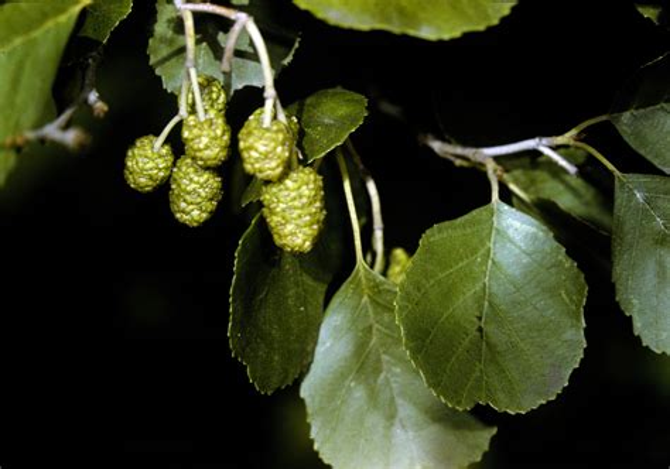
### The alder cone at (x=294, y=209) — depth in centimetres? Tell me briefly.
About 33.8 centimetres from the camera.

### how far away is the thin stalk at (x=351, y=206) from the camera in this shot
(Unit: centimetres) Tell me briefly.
37.5 centimetres, roughly.

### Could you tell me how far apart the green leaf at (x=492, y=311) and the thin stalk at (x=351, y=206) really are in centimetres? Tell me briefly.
4.7 centimetres or so.

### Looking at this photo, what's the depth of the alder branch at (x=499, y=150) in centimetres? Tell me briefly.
Estimated at 38.3 centimetres.

